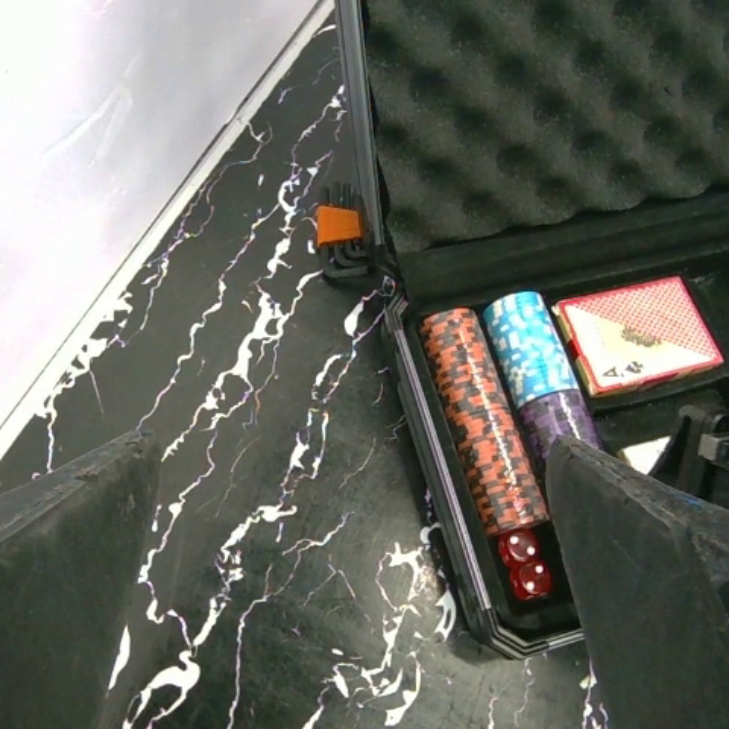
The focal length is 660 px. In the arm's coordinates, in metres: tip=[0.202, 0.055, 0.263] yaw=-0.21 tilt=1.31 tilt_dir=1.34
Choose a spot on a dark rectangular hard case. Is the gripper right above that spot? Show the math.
Dark rectangular hard case: pixel (725, 234)
Going straight down, the gripper lands at: (328, 582)
Error right in the image ~ 0.259 m
Error up in the image ~ 0.217 m
Image right, in the arm's axes = (cos(yaw), sin(yaw)) = (cos(-0.21), sin(-0.21)) = (0.978, -0.208)
Image up, in the arm's axes = (-sin(yaw), cos(yaw)) = (0.208, 0.978)
Move = error right * image right + error up * image up = 0.259 * (0.978, -0.208) + 0.217 * (0.208, 0.978) = (0.298, 0.158) m
Target = tip + move = (0.202, 0.055) + (0.298, 0.158) = (0.500, 0.213) m
Distance to move = sqrt(0.298**2 + 0.158**2) = 0.337 m
Lined up (within 0.02 m)? 0.337 >= 0.02, so no
